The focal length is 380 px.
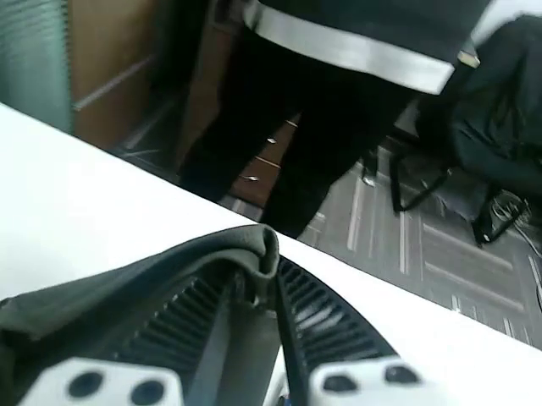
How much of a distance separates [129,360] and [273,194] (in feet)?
3.227

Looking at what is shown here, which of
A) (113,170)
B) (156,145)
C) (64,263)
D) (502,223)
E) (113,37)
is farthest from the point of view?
(502,223)

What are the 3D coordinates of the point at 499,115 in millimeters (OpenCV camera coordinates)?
(892, -358, 1559)

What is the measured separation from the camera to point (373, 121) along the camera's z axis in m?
0.804

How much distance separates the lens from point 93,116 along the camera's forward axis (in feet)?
4.325

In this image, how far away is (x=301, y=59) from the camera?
739mm

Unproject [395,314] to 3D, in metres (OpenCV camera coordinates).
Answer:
(0.138, 0.132, 0.455)

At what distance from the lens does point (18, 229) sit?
1.253 ft

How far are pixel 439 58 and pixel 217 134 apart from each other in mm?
544

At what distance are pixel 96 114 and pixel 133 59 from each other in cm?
27.0

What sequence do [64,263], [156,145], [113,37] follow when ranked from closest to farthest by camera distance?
1. [64,263]
2. [113,37]
3. [156,145]

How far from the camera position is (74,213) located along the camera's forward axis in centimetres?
41.3

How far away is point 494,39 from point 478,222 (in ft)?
2.720

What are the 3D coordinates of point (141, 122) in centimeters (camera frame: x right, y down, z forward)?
(-58.1, -34.2, 161.4)

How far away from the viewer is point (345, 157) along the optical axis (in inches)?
35.10

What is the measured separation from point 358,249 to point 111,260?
1183 millimetres

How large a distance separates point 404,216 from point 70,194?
149.2 centimetres

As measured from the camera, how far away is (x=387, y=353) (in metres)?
0.086

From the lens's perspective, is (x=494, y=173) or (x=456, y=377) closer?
(x=456, y=377)

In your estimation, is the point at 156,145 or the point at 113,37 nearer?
the point at 113,37

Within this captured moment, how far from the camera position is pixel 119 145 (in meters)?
1.481

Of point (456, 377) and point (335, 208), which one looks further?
point (335, 208)

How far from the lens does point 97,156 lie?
1.562 ft
